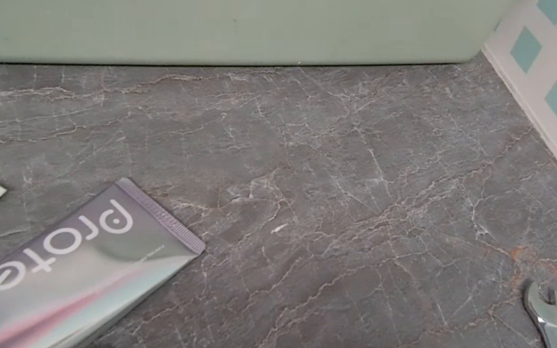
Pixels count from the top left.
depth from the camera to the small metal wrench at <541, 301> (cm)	22.2
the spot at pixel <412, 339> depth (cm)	20.2
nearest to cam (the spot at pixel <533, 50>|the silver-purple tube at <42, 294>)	silver-purple tube at <42, 294>
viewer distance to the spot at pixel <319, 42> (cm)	28.0
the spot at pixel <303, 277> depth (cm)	21.3
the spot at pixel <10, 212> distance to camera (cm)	21.4
